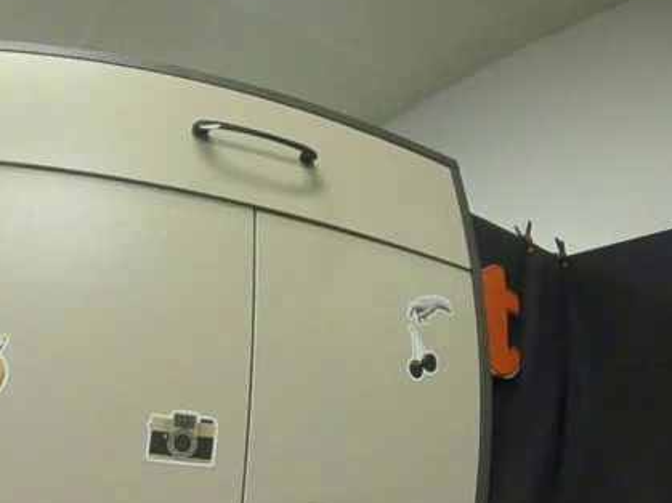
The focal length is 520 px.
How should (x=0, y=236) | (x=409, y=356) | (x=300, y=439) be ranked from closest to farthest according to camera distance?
(x=0, y=236) < (x=300, y=439) < (x=409, y=356)

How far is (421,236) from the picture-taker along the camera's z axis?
1.708 ft

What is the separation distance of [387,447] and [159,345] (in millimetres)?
210

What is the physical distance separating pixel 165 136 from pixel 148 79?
8.4cm

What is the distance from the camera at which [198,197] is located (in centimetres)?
39.2

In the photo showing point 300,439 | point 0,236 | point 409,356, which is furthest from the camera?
point 409,356

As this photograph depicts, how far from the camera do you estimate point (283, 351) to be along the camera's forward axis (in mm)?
371

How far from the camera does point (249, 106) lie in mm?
481

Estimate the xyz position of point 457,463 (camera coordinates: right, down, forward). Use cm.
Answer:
(12.7, 20.9, 43.7)

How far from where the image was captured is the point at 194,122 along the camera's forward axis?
0.432 metres

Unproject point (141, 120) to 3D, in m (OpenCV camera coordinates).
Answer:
(-0.151, -0.132, 0.403)

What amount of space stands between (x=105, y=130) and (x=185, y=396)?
24.8 centimetres

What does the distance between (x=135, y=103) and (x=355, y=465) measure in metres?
0.385

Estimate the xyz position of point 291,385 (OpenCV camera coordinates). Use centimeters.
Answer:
(-3.1, 11.0, 36.3)

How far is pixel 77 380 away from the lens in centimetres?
27.7

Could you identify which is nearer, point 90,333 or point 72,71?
point 90,333

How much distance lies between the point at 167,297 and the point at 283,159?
0.643 feet

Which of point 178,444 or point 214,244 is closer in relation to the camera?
point 178,444

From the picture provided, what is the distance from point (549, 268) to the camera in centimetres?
129.2

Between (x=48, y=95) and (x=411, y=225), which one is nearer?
(x=48, y=95)

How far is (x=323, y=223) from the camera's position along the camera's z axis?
45.4 cm

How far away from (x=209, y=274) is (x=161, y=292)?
4.1 centimetres

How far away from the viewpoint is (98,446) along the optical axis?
0.266m
